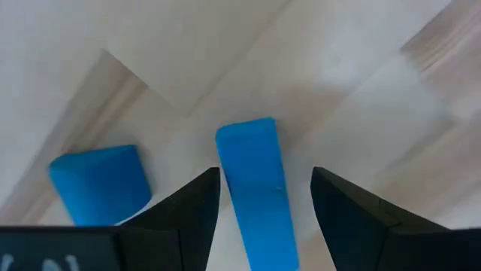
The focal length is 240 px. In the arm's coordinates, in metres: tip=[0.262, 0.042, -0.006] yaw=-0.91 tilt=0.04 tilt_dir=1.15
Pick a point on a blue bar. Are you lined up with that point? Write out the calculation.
Blue bar: at (255, 181)
Going straight down, the gripper lands at: (266, 178)
Error right in the picture ~ -0.005 m
Error up in the picture ~ 0.003 m
Picture right, in the arm's axes = (cos(yaw), sin(yaw)) = (cos(-0.91), sin(-0.91)) = (0.614, -0.790)
Picture up, in the arm's axes = (-sin(yaw), cos(yaw)) = (0.790, 0.614)
Move = error right * picture right + error up * picture up = -0.005 * (0.614, -0.790) + 0.003 * (0.790, 0.614) = (-0.001, 0.006) m
New position = tip + move = (0.262, 0.042) + (-0.001, 0.006) = (0.261, 0.048) m
Distance to move = sqrt((-0.001)**2 + 0.006**2) = 0.006 m
Lined up (within 0.02 m)? 0.006 < 0.02, so yes
